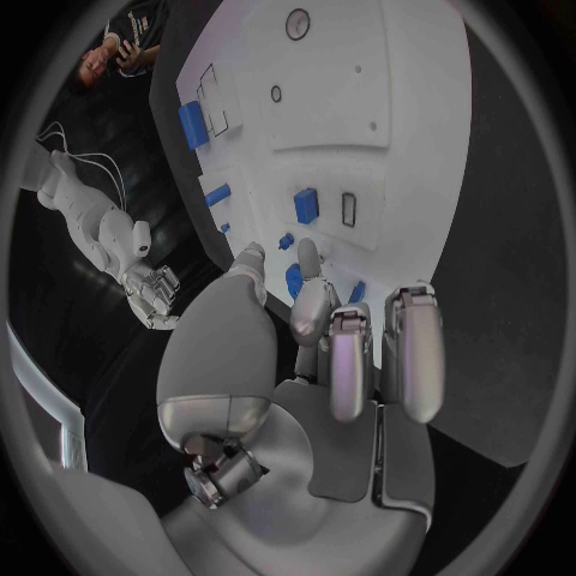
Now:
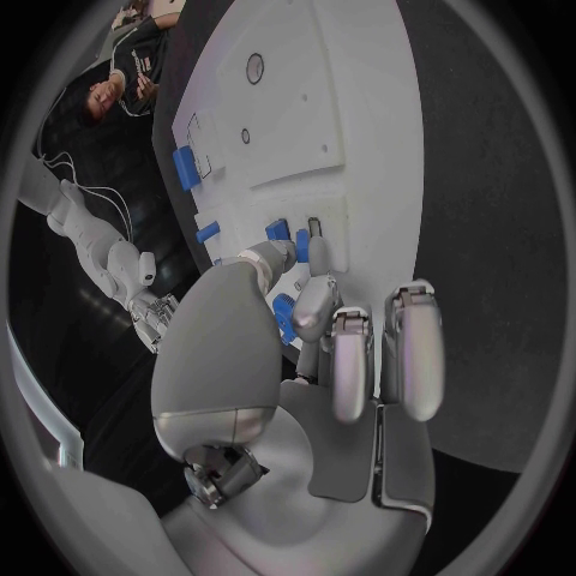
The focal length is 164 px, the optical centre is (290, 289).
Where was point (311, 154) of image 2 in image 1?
[356, 128]
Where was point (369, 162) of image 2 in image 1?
[414, 152]
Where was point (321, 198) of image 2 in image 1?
[360, 175]
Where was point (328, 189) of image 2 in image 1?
[367, 166]
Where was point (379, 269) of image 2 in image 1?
[407, 253]
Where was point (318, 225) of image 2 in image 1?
[353, 201]
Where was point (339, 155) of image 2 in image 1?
[387, 137]
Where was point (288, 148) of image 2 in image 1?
[330, 116]
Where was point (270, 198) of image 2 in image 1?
[299, 165]
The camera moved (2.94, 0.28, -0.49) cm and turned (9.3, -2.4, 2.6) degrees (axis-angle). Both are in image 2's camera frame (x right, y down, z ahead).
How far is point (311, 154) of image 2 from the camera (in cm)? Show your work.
Match in image 1: (356, 128)
Lens distortion: too large to triangulate
Depth by eye: about 9.9 cm
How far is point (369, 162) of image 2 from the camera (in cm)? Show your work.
Match in image 1: (414, 152)
Lens distortion: too large to triangulate
Depth by eye: about 8.4 cm
